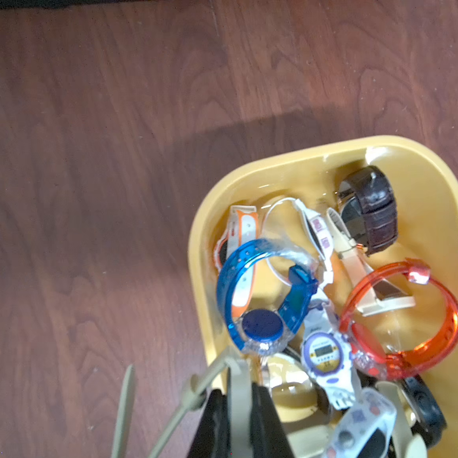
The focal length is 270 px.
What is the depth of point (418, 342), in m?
0.20
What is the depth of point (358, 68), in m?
0.22
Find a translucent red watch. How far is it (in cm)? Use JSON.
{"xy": [400, 365], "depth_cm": 18.1}
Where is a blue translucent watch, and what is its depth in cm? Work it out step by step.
Location: (263, 330)
Edges: (218, 277), (305, 314)
Size in the image = √((305 - 218)² + (314 - 277)²) = 95 px
Actual size ≈ 6.7 cm
Depth = focal length × actual size / size in the image = 270 × 6.7 / 95 = 19.0 cm
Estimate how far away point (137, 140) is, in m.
0.21
